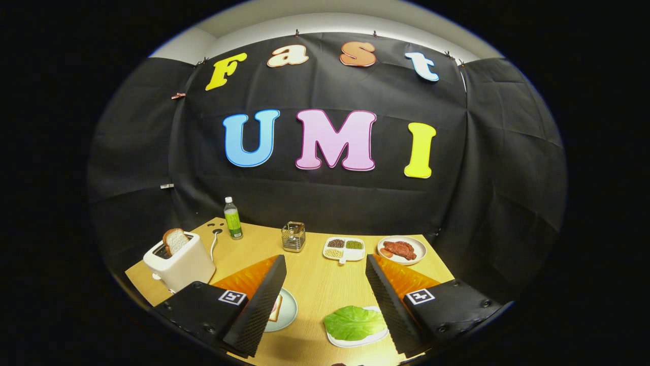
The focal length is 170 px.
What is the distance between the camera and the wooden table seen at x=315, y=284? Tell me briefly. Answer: Estimated at 40.6 centimeters.
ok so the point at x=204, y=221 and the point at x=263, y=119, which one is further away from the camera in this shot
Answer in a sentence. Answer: The point at x=204, y=221 is further away.
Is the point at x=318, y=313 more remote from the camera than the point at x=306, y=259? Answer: nope
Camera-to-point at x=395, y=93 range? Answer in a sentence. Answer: It's roughly 62.7 centimeters from the lens.
